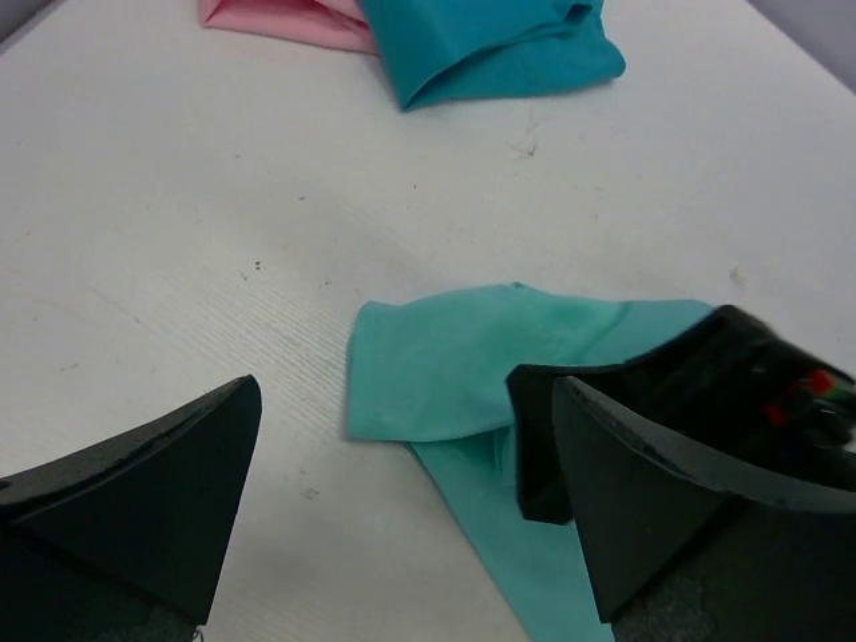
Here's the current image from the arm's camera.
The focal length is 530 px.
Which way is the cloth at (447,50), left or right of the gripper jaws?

Right.

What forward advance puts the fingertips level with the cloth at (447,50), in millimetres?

252 millimetres.

